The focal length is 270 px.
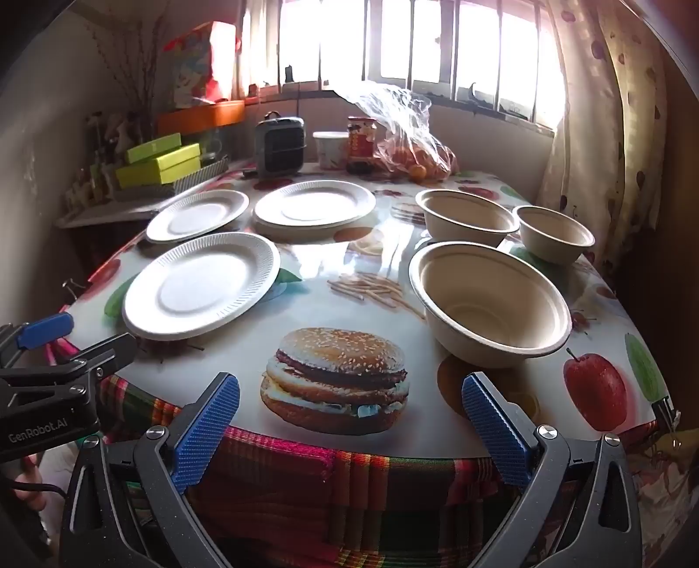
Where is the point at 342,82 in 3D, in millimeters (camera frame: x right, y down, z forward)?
(-20, -675, 652)

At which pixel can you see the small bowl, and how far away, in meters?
[554, 231], 0.316 meters

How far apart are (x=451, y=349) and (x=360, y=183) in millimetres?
426

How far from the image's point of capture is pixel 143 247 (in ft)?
1.020

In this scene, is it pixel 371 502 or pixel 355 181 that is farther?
pixel 355 181

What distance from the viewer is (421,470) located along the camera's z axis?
0.120 metres

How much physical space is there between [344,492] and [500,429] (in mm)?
95

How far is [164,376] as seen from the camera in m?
0.158

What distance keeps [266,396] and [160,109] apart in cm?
105.7

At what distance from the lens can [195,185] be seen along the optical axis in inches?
22.18

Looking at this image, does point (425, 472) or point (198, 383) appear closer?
point (425, 472)

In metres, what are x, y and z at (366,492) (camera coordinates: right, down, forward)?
(0.010, 0.106, 0.118)

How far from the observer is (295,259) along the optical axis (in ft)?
0.900

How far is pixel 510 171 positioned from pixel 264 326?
863 millimetres

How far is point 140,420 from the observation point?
13.8 centimetres

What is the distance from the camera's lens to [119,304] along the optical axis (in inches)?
8.52

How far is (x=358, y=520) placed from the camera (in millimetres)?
112

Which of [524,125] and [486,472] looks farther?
[524,125]
